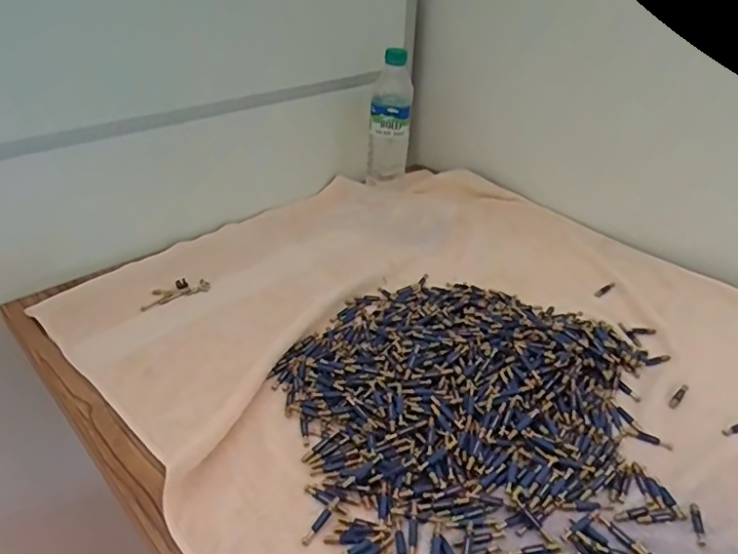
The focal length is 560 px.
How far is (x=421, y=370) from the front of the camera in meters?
0.538

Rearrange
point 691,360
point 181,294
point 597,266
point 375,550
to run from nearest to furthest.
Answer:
1. point 375,550
2. point 691,360
3. point 181,294
4. point 597,266

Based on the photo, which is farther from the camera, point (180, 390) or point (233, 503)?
point (180, 390)

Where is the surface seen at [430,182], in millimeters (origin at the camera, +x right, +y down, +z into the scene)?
(100, -153, 922)

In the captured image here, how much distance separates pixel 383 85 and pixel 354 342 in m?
0.429

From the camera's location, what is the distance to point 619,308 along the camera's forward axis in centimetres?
66.9

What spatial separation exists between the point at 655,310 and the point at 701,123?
0.215 metres

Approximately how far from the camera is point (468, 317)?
0.613 meters

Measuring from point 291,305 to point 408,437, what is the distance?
22.4cm

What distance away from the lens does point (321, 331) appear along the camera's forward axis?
61.1 cm

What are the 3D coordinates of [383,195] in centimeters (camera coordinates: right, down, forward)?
(2.3, -13.0, 90.0)

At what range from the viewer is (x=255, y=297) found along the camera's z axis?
664 millimetres

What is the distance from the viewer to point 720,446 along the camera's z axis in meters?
0.498

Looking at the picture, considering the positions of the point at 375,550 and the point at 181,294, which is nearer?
the point at 375,550

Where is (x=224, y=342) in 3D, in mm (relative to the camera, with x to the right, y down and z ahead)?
(-149, 68, 585)

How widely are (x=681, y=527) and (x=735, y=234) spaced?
36.7 cm

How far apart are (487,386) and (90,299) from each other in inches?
17.68

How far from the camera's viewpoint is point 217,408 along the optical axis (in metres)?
0.505

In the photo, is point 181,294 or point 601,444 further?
point 181,294

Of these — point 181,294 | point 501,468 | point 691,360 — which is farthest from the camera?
point 181,294

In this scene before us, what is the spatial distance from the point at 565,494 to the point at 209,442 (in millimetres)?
291

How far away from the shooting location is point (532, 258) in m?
0.754

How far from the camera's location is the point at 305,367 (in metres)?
0.562
